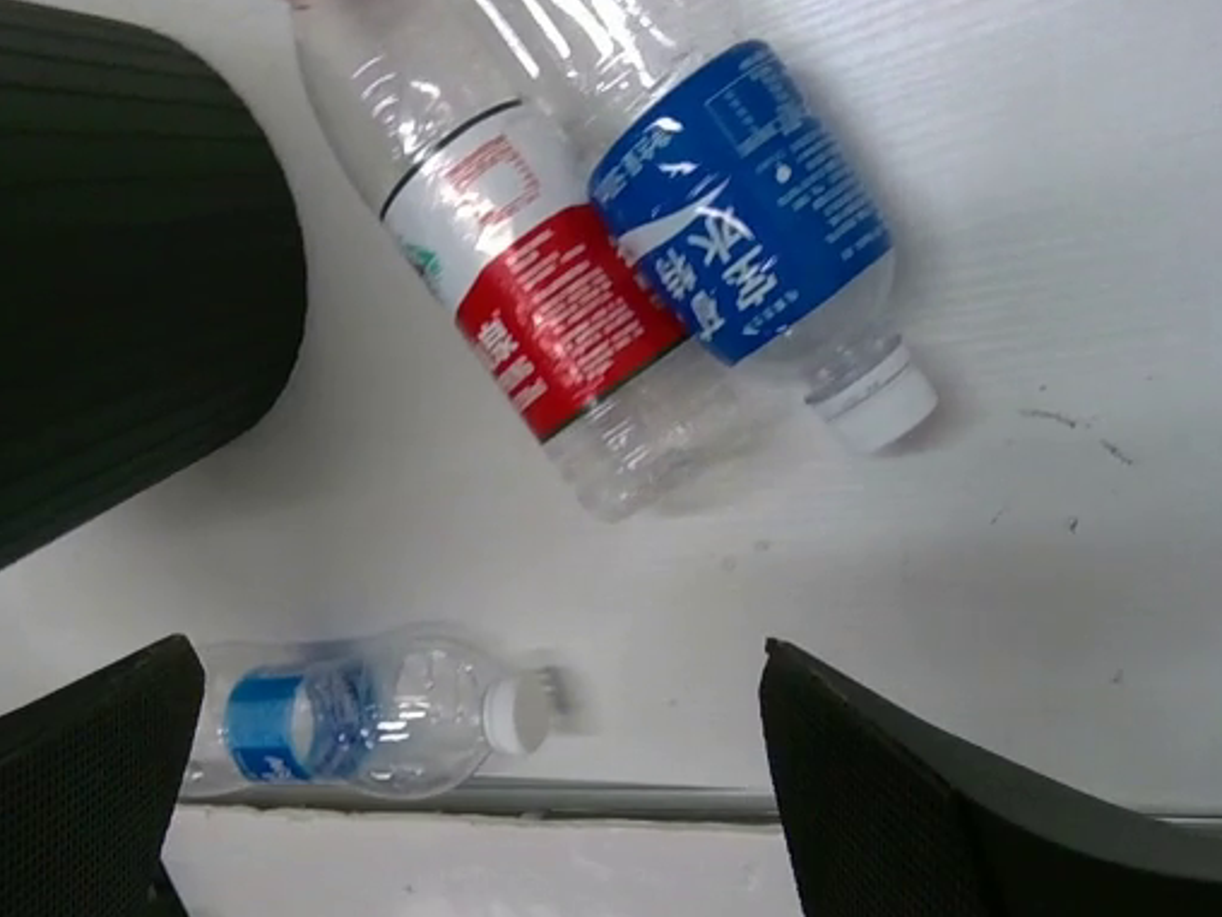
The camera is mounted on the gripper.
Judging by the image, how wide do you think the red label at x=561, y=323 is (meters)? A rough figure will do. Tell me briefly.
The red label at x=561, y=323 measures 0.05 meters across.

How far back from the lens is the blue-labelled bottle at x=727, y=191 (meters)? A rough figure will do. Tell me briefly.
Seen from the camera, the blue-labelled bottle at x=727, y=191 lies at a depth of 0.25 meters.

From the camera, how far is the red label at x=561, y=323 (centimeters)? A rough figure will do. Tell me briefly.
The red label at x=561, y=323 has a depth from the camera of 28 centimeters.

